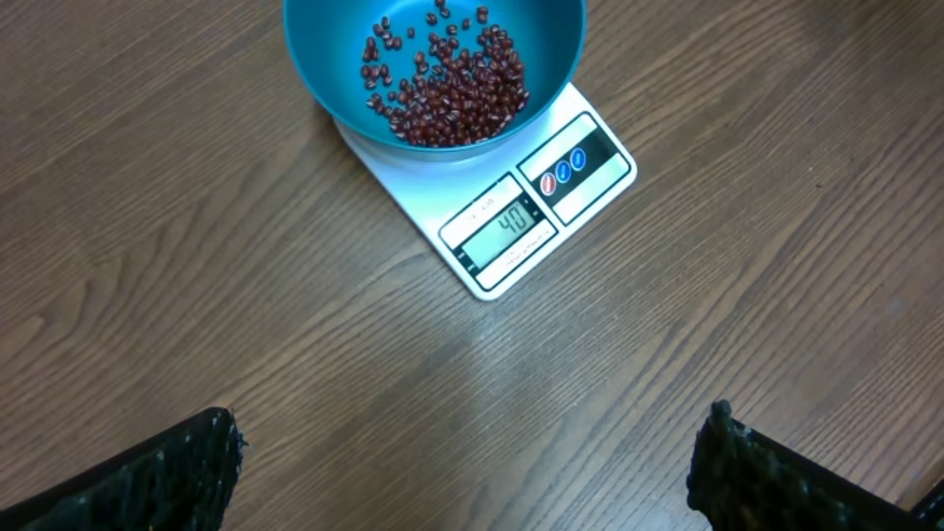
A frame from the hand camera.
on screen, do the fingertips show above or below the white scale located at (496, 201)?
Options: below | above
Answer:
below
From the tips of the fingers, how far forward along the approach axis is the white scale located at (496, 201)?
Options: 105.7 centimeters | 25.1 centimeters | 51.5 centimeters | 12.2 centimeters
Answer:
25.1 centimeters
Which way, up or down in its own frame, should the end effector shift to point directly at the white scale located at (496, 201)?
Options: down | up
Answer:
down
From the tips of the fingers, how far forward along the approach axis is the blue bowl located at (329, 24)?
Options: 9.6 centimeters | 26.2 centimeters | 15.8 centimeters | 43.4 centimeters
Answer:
26.2 centimeters
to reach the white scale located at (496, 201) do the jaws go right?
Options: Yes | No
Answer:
Yes
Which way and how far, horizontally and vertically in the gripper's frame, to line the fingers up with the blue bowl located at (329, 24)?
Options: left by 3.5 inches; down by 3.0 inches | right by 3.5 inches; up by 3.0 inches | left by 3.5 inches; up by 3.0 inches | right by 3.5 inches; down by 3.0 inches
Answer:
left by 3.5 inches; up by 3.0 inches
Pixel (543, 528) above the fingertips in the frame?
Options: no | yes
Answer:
no
